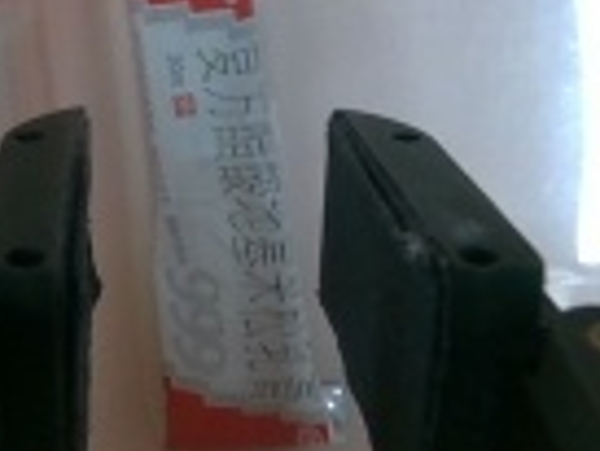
farther one between the spot at pixel <387, 356> and the ointment tube near <208, 76>: ointment tube near <208, 76>
the spot at pixel <172, 440> depth from viewpoint (millimeters): 183
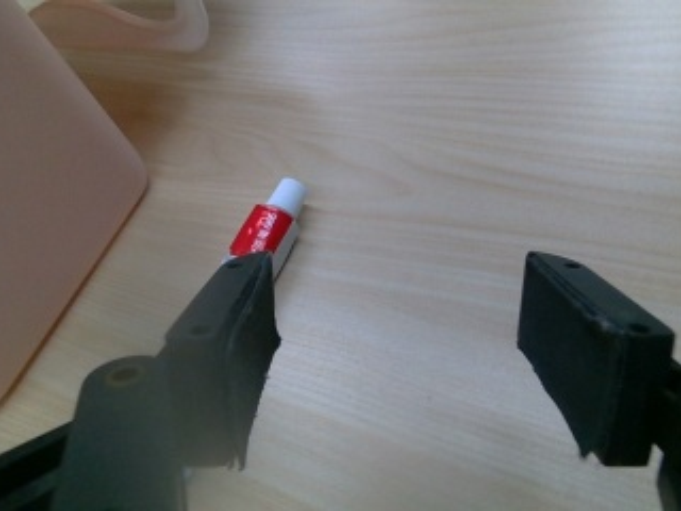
farther one between the spot at pixel <424, 392> and the spot at pixel <645, 158>: spot at pixel <645, 158>
the tube near <267, 233> depth from viewpoint (millimeters): 194
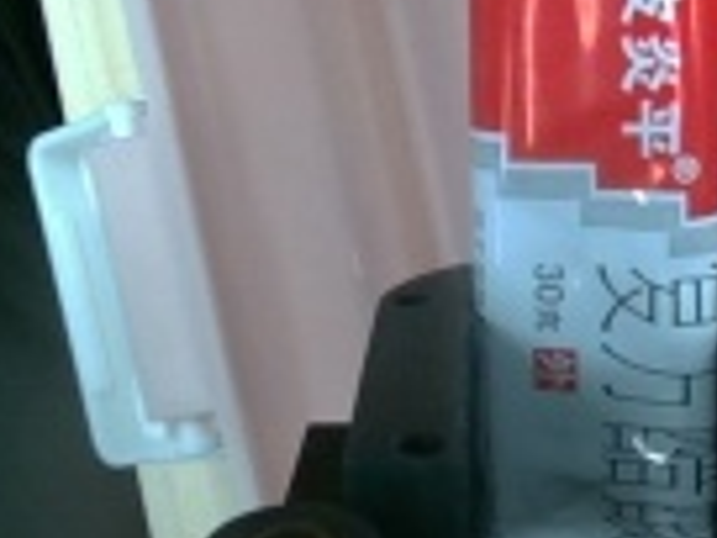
farther one between the spot at pixel <234, 276> and the spot at pixel <429, 530>: spot at pixel <234, 276>
the tube near <598, 60> depth from viewpoint (millimeters): 88
